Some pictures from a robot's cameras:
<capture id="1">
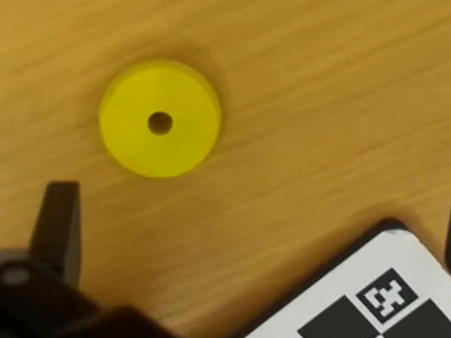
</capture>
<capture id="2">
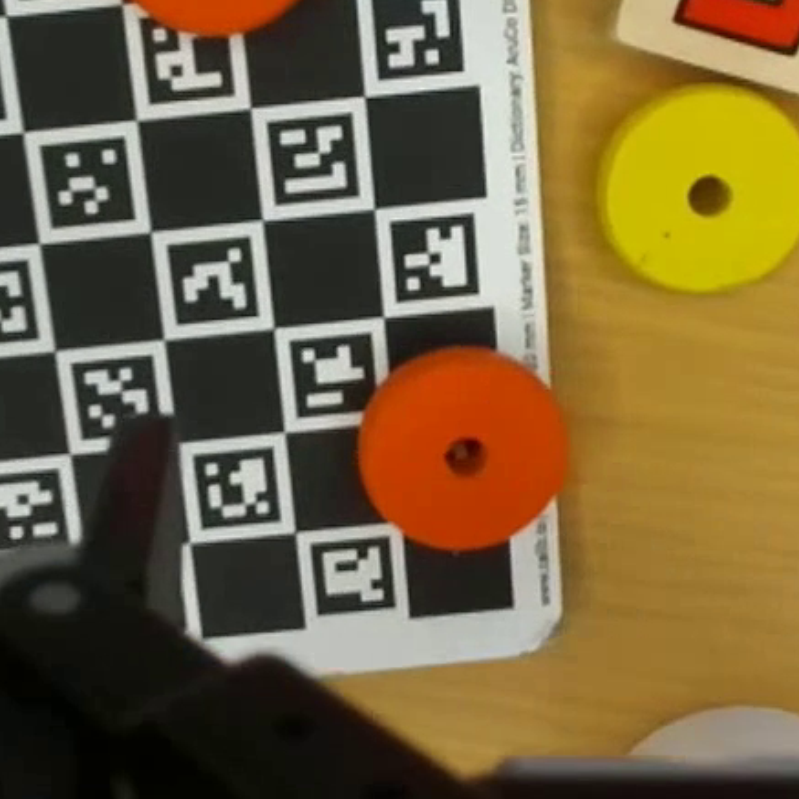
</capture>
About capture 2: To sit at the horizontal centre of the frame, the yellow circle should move left.
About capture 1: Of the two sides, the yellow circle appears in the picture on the left.
